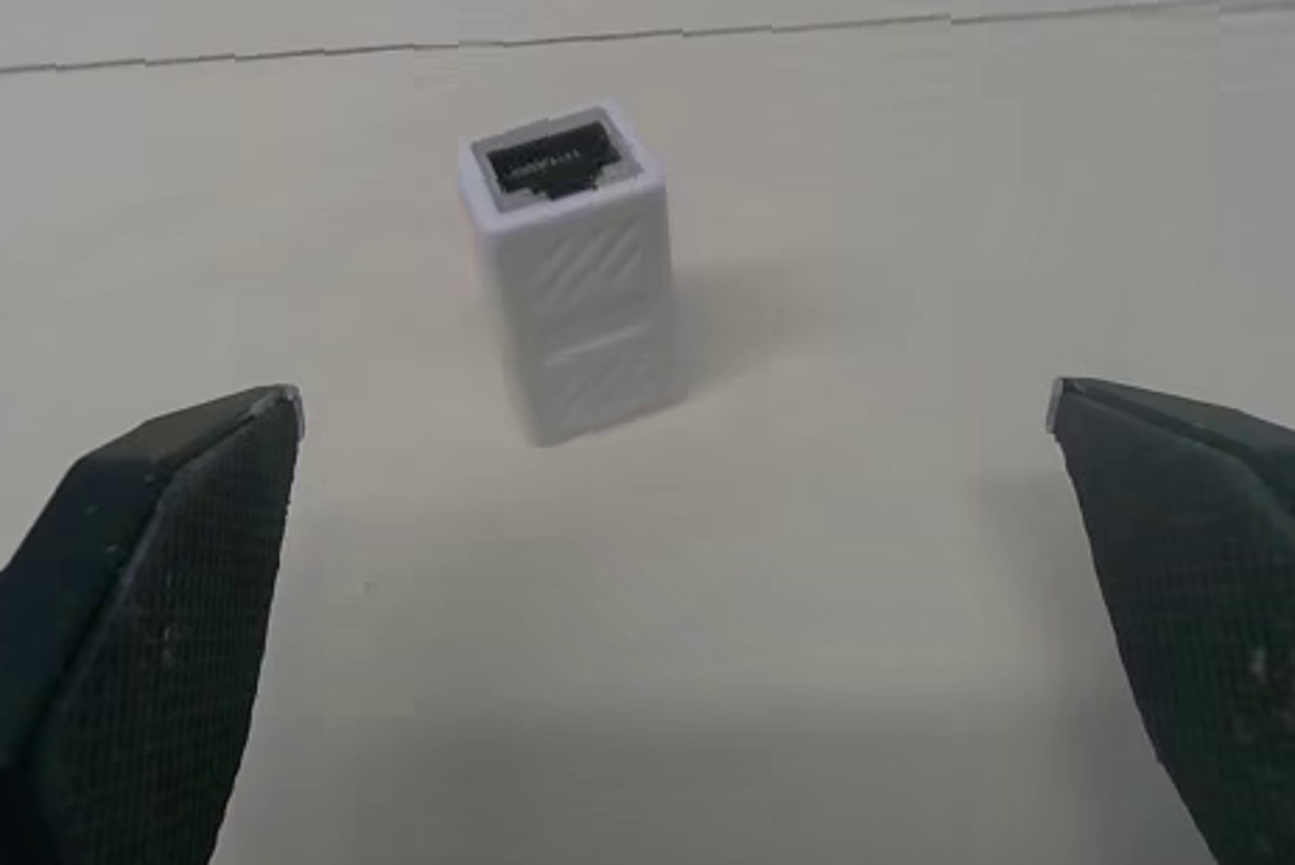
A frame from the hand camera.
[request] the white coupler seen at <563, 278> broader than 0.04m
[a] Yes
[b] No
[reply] b
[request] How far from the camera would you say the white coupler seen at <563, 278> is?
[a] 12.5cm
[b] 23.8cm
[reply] a
